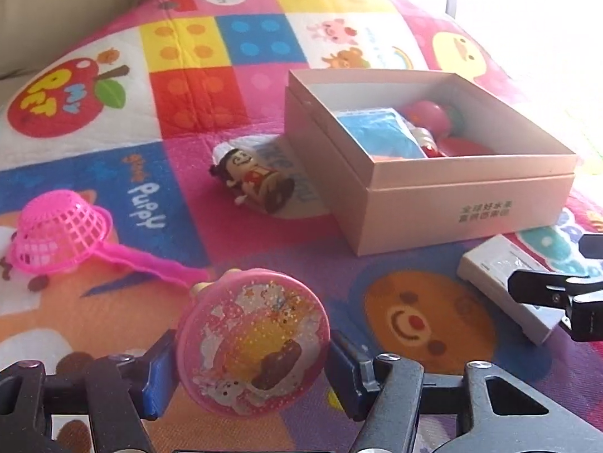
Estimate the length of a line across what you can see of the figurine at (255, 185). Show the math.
Actual size: about 6.1 cm
Opposite edges: (218, 162), (285, 204)
Size in pixels = sqrt((285 - 218)^2 + (204 - 162)^2) = 79 px
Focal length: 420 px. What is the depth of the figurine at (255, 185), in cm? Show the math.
Distance from the camera = focal length * actual size / size in pixels = 420 * 6.1 / 79 = 32.4 cm
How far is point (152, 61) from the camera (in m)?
0.439
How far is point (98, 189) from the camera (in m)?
0.340
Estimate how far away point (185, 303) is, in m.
0.239
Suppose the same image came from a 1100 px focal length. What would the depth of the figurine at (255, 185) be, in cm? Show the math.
Distance from the camera = focal length * actual size / size in pixels = 1100 * 6.1 / 79 = 84.9 cm
